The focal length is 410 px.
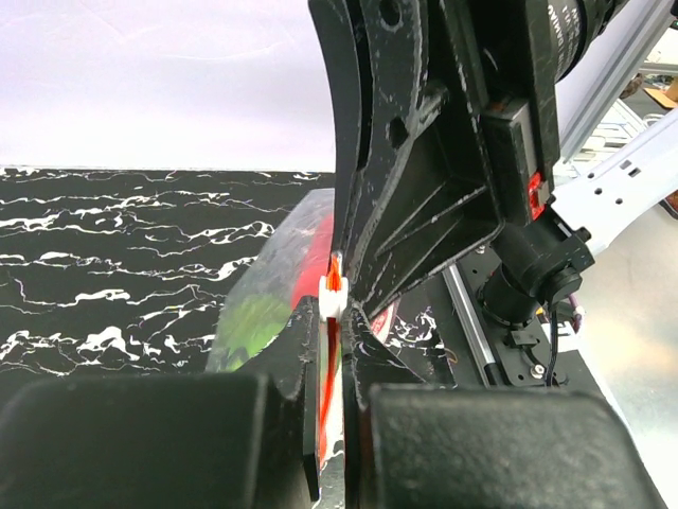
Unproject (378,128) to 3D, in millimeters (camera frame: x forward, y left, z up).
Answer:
(134, -12, 42)

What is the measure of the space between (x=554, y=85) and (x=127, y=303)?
0.427 metres

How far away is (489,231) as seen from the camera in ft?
0.544

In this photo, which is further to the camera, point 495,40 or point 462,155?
point 462,155

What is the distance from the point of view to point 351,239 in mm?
148

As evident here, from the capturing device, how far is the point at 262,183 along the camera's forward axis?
576 millimetres

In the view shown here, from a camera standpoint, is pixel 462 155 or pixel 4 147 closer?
pixel 462 155

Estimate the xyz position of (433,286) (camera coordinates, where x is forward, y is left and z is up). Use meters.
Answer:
(0.511, -0.115, -0.035)

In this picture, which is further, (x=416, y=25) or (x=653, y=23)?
(x=653, y=23)

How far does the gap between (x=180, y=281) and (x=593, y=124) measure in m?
0.681

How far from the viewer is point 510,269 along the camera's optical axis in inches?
16.16

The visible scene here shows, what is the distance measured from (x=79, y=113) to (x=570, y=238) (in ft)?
1.986

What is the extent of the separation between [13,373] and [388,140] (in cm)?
41.3

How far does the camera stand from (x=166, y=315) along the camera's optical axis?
1.401 ft

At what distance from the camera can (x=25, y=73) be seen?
0.496m

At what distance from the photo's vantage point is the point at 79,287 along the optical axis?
0.431 metres

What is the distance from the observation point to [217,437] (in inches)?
1.58

